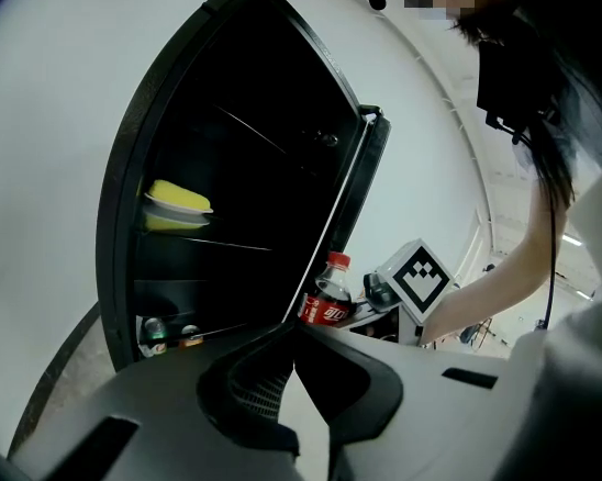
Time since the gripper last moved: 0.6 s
Need to know the nearer one: the spot at (174, 203) or the bottle at (327, 298). Tell me briefly.
=> The bottle.
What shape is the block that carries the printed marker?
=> It is shaped like a cube.
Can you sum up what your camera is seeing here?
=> A gripper is in front of an open black cabinet or fridge with a few items on its shelves, while a red-capped drink bottle and a person's arm near a marker cube are visible on the right.
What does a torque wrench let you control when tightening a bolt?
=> How much turning force is applied
How far away does the surface at (157, 272) sit from the point where this was shot? (Unit: centimetres) Tell me briefly.
=> It's 37.4 cm away.
Of the surface at (224, 353) and the dark fridge shelves at (238, 179), which has the smaller depth? Tell me briefly.
=> The surface at (224, 353) is the nearer one.
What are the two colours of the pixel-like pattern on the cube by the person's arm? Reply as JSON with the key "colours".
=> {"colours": ["black", "white"]}
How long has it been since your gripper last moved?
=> It has been 0.6 seconds since my gripper last moved.
The dark fridge shelves at (238, 179) are how far from the spot at (174, 203)? (Unit: centimetres) Tell me briefly.
=> I'd say 22.2 cm.
